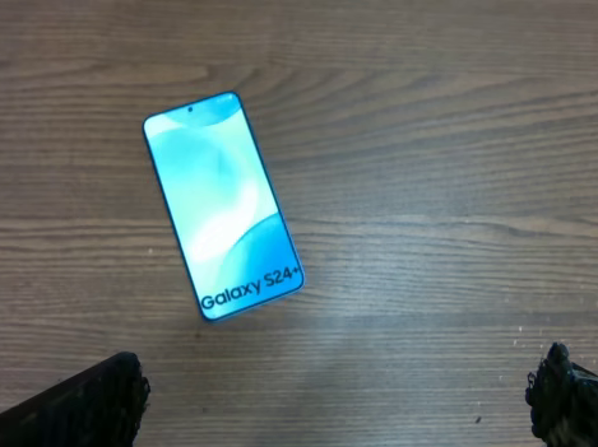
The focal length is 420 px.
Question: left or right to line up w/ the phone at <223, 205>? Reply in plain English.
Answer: With respect to the fingers, the phone at <223, 205> is located on the left.

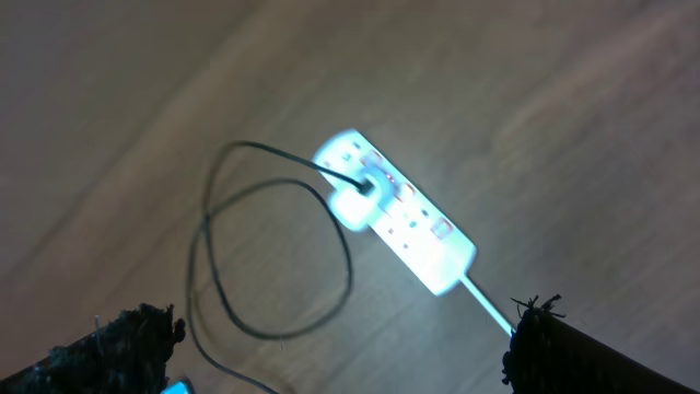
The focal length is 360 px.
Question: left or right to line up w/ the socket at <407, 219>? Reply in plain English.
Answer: With respect to the fingers, the socket at <407, 219> is located on the right.

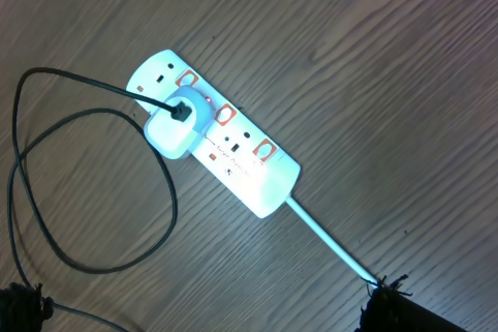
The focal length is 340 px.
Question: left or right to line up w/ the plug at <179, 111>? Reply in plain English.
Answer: With respect to the fingers, the plug at <179, 111> is located on the left.

